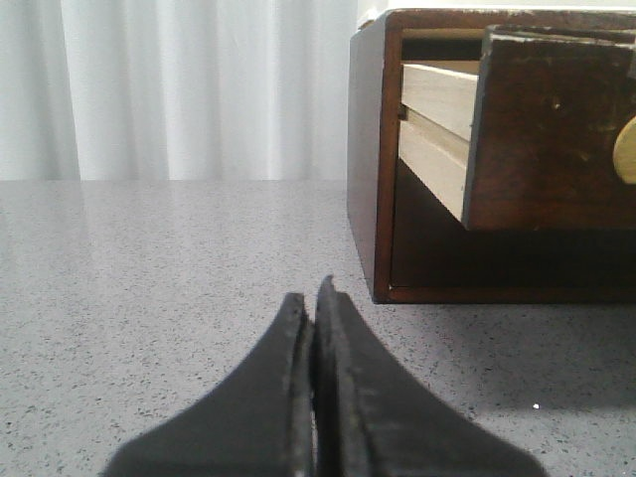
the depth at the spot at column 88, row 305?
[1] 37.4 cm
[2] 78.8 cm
1

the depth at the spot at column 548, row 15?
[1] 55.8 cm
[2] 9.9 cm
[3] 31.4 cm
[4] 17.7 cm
3

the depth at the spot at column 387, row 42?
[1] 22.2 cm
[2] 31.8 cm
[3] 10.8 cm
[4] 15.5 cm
2

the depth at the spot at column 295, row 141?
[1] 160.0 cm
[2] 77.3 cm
2

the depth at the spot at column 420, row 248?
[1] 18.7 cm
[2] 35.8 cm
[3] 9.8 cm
2

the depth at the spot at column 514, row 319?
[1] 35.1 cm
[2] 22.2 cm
1

